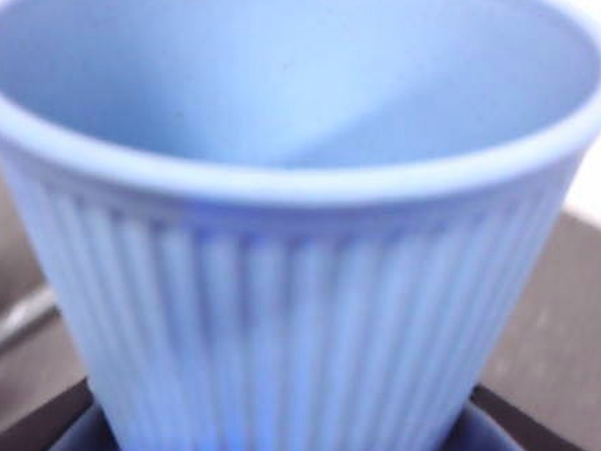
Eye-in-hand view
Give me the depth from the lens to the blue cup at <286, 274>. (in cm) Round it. 6 centimeters
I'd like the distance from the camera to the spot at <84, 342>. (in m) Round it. 0.07 meters
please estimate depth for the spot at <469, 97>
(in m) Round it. 0.10 meters
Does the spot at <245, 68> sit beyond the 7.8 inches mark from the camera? no
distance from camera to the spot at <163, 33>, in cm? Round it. 10 centimeters
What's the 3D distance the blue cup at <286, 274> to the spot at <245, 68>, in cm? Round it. 7 centimeters
